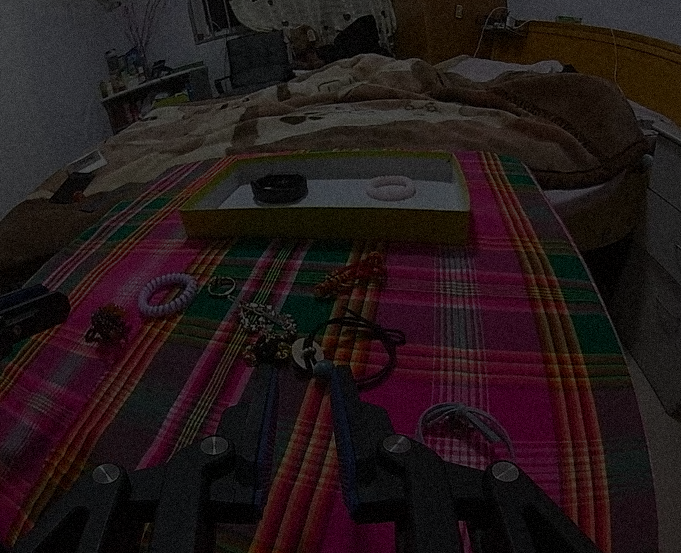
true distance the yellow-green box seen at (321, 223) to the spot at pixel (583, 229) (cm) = 69.4
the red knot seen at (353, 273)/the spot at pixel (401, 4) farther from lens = spot at pixel (401, 4)
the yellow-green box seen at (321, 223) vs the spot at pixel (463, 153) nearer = yellow-green box seen at (321, 223)
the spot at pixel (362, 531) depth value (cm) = 12.8
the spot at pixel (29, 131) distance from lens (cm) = 126.5
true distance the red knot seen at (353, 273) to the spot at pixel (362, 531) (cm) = 18.3
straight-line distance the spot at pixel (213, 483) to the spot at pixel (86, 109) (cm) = 267.2
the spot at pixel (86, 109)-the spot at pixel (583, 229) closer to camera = spot at pixel (583, 229)
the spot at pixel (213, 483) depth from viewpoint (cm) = 6.6
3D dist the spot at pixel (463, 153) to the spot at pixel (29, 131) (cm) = 211.2
